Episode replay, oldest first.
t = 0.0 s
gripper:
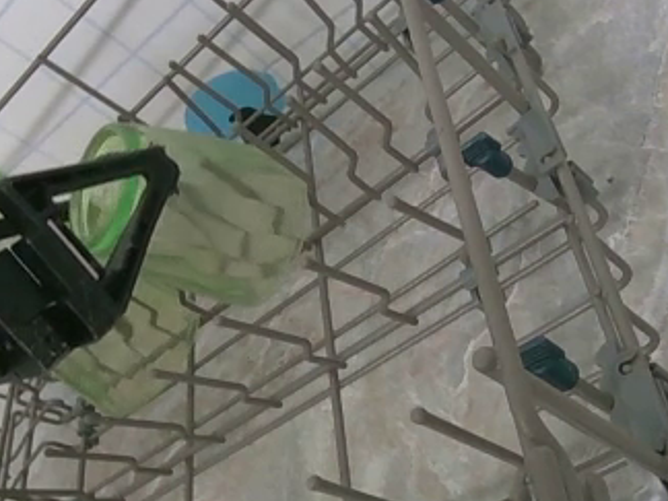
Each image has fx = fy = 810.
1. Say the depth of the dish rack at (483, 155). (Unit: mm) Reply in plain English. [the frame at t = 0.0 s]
The depth at the dish rack at (483, 155) is 257 mm.
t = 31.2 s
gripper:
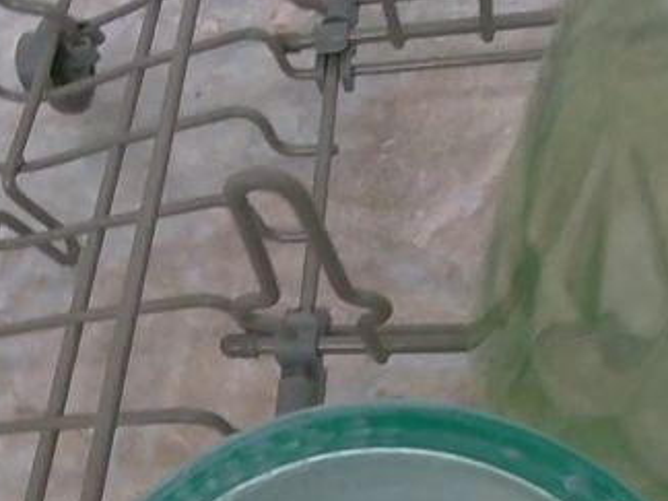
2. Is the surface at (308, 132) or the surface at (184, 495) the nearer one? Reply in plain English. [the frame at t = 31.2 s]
Of the surface at (308, 132) and the surface at (184, 495), the one in front from the camera's view is the surface at (184, 495).
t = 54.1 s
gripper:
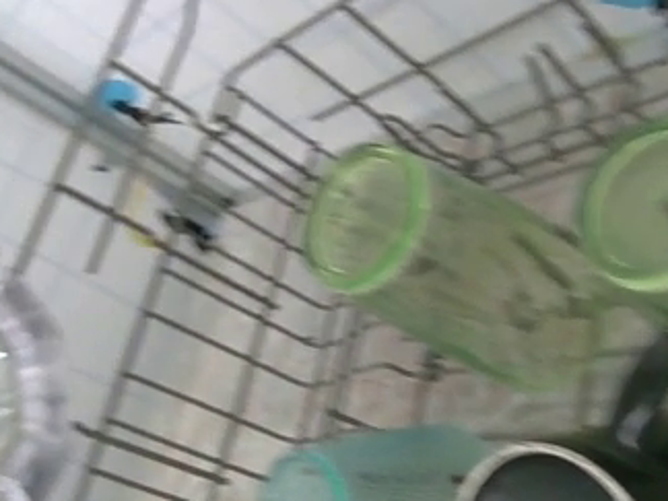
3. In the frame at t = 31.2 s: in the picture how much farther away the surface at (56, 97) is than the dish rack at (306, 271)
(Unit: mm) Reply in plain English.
The extra depth of the surface at (56, 97) over the dish rack at (306, 271) is 63 mm.
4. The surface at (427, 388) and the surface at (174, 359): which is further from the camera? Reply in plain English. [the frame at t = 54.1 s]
Between the surface at (427, 388) and the surface at (174, 359), the greater distance from the camera belongs to the surface at (174, 359).
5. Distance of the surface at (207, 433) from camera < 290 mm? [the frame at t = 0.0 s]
no
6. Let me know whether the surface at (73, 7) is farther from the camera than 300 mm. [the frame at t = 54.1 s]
yes
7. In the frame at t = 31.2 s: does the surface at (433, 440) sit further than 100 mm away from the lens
no
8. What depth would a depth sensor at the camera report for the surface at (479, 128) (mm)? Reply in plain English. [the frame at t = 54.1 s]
The camera is separated from the surface at (479, 128) by 581 mm.
